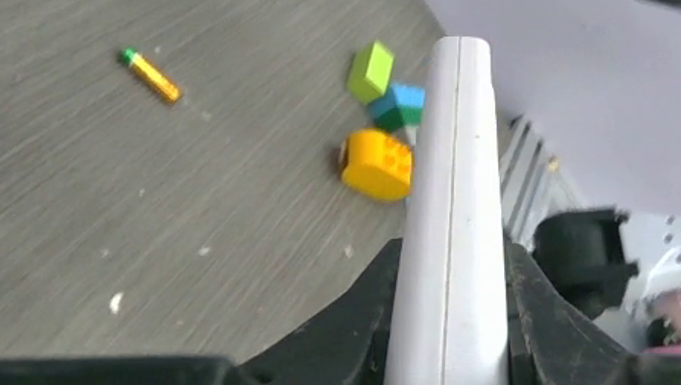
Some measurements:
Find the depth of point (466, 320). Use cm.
Maybe 9 cm.
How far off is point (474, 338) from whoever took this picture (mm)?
Maybe 85 mm.
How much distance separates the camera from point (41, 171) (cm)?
Close to 37 cm.
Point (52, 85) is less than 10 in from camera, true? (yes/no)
No
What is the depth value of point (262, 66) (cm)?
52 cm from the camera.
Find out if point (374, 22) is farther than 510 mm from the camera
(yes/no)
Yes
